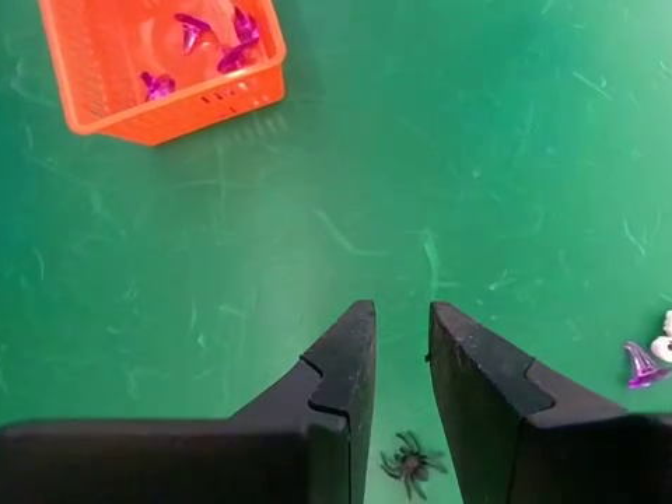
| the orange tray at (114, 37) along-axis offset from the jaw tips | 21.4 centimetres |
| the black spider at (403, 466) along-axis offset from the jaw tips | 8.7 centimetres |
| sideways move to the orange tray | 16.9 centimetres to the left |
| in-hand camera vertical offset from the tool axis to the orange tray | 8.2 centimetres up |
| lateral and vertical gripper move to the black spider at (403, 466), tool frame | 0.8 centimetres to the right, then 13.3 centimetres down |
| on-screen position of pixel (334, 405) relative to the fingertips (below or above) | below |
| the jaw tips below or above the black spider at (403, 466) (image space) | above |
